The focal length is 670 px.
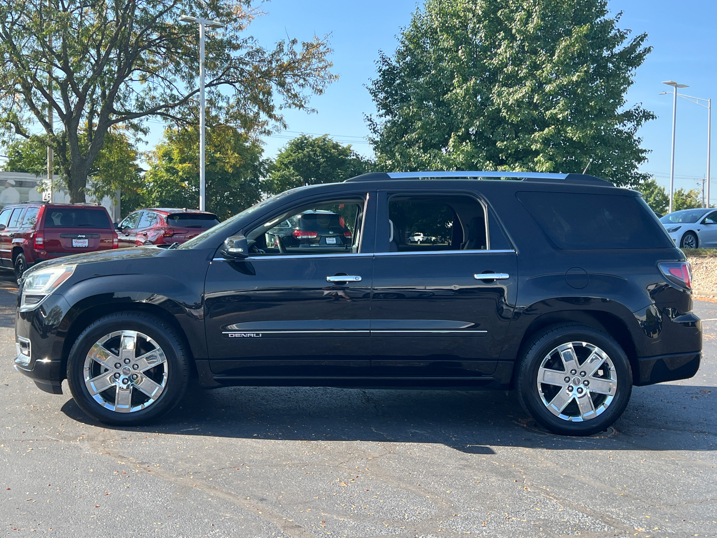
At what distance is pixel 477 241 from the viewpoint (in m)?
5.01

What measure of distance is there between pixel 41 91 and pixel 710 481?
75.9ft

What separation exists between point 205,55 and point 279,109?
3.31m

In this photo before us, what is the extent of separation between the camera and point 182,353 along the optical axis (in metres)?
4.77

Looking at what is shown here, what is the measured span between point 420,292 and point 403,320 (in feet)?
0.74

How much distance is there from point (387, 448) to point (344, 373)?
639 millimetres

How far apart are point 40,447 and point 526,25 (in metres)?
22.0

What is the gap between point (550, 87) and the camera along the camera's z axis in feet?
70.0

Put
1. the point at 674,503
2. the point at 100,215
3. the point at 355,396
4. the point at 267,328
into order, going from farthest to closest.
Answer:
the point at 100,215, the point at 355,396, the point at 267,328, the point at 674,503

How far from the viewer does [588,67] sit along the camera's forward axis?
2181 centimetres

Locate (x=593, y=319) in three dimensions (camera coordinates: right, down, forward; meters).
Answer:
(1.76, 0.38, 4.98)

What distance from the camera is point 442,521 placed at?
10.9 ft

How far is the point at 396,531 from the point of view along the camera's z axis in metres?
3.21

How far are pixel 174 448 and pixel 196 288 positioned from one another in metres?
1.10

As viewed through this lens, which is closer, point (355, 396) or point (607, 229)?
point (607, 229)

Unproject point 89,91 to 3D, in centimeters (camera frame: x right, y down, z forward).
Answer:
(-950, -628, 2356)

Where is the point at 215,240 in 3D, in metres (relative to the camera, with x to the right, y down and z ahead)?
(-1.04, -0.21, 4.88)

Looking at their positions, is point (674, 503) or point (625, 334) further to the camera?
point (625, 334)

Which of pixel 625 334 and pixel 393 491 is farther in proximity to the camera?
pixel 625 334

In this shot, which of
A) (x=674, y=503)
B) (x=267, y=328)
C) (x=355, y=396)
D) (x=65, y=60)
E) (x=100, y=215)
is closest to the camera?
(x=674, y=503)

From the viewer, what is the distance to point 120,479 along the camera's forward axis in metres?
3.81

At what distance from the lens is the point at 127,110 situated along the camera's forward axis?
24.6 meters

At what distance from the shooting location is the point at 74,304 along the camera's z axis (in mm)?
4734
